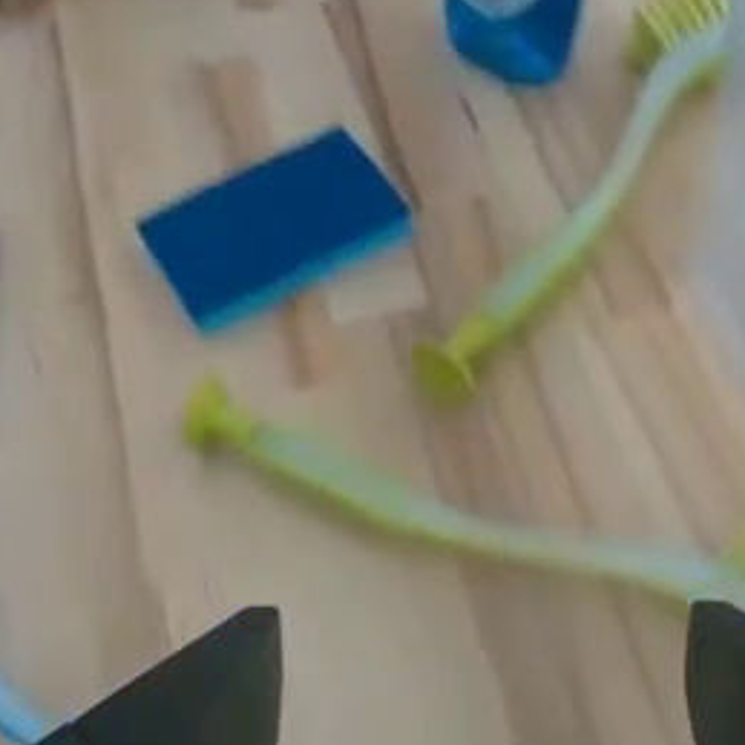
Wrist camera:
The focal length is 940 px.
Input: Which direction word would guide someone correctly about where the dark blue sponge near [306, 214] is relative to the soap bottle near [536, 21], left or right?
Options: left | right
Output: left
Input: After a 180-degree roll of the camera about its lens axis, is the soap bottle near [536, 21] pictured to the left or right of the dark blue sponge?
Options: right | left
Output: left
